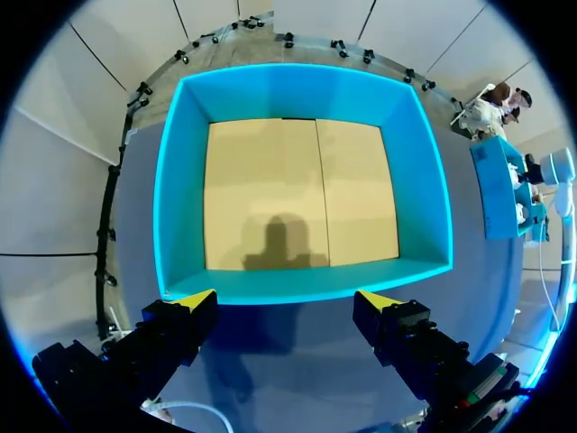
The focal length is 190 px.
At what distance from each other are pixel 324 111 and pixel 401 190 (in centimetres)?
20.7

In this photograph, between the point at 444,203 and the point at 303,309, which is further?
the point at 303,309

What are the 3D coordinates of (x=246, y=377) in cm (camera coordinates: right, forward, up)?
(-8.3, 28.8, -32.2)

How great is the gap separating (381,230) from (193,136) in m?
0.367

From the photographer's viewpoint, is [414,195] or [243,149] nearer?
[414,195]

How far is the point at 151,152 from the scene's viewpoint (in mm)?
318

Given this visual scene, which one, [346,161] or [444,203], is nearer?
[444,203]

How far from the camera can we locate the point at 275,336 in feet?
0.988

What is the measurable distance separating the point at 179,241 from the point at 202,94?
0.232 metres

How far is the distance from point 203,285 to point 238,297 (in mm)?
63

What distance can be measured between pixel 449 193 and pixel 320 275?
407 mm

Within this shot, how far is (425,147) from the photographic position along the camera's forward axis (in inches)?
8.71

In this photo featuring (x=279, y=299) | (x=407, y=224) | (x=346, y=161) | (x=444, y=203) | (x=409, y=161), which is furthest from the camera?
(x=346, y=161)

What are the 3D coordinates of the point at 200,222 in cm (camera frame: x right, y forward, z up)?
(-14.4, 29.7, -0.2)

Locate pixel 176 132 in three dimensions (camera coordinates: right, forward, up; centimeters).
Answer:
(-14.7, 20.3, 11.8)

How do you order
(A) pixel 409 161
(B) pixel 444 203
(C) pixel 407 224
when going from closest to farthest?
(B) pixel 444 203 → (A) pixel 409 161 → (C) pixel 407 224

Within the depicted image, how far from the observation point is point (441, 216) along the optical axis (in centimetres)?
20.6

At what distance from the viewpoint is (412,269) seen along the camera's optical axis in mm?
214

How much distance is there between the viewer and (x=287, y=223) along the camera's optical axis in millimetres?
318

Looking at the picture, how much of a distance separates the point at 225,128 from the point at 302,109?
5.88 inches

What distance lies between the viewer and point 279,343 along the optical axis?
0.300m

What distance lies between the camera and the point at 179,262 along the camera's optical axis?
21.4 centimetres

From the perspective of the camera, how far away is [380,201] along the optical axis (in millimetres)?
330
